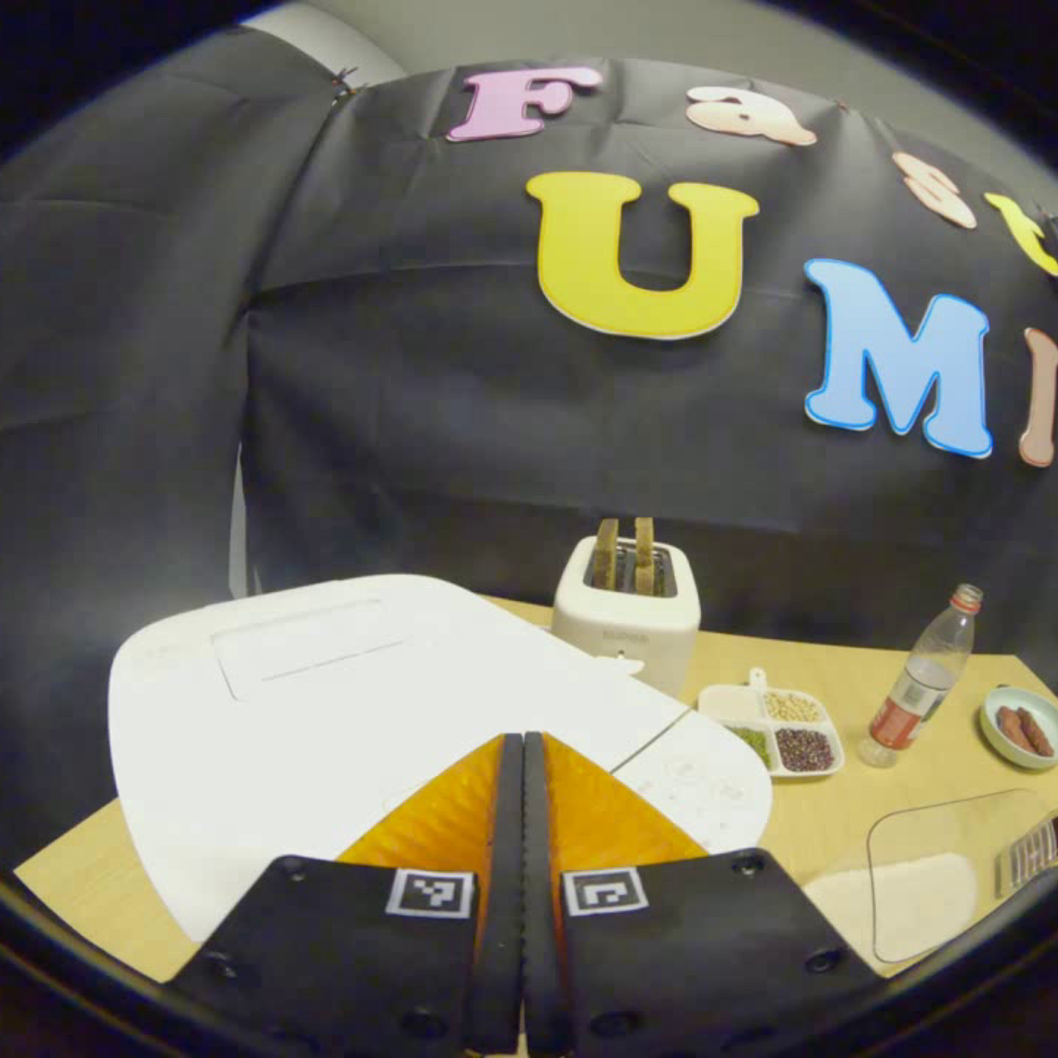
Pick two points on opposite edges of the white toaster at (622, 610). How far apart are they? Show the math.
True size ≈ 13.3 cm
Edges: (556, 596), (697, 627)
Apparent size = √((697 - 556)² + (627 - 596)²) = 144 px
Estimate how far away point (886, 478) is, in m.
0.554
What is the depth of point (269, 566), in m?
0.864
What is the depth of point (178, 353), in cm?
58.1
